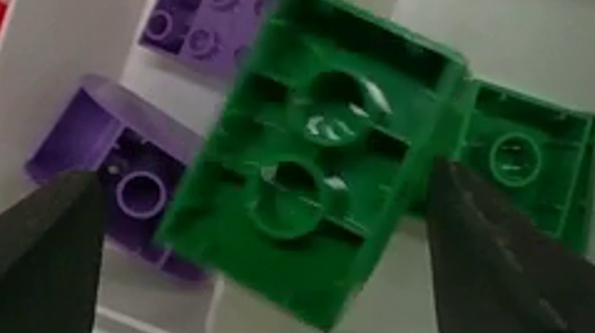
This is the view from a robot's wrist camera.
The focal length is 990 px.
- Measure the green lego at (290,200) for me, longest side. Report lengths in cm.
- 5.8 cm
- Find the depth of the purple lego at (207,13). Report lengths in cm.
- 29.5 cm
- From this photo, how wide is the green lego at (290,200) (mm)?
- 40 mm
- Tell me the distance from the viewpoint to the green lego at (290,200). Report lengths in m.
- 0.195 m
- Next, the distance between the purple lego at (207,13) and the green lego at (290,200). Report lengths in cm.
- 11.2 cm
